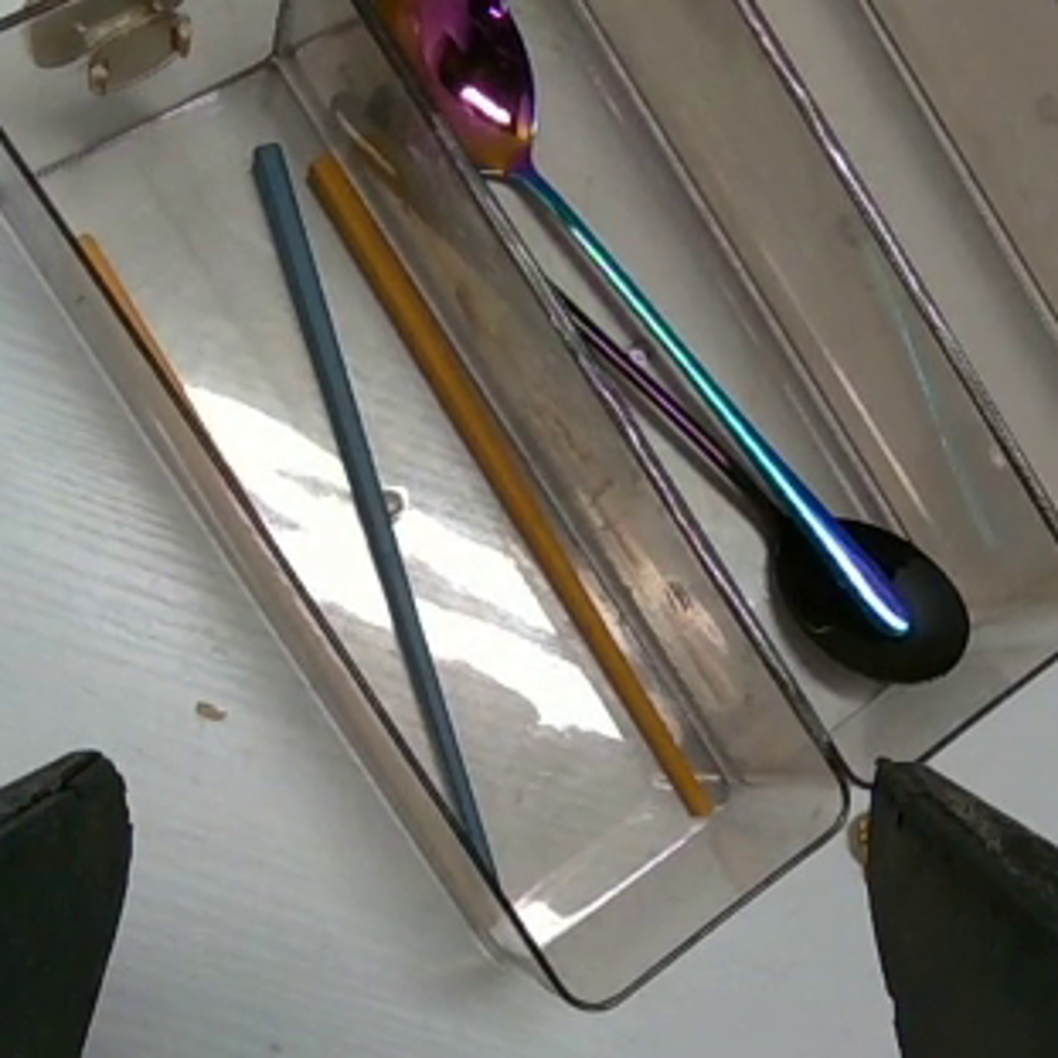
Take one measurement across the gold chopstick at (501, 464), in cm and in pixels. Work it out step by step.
Actual size ≈ 19.0 cm
Endpoints: (319, 160), (709, 810)
Apparent size = √((709 - 319)² + (810 - 160)²) = 758 px
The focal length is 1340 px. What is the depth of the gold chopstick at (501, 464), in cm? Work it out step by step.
Depth = focal length × actual size / apparent size = 1340 × 19.0 / 758 = 33.6 cm
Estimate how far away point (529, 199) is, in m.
0.344
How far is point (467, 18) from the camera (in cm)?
31.8
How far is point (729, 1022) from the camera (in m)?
0.342
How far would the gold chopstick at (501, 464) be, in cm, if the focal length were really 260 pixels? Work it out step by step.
Depth = focal length × actual size / apparent size = 260 × 19.0 / 758 = 6.5 cm
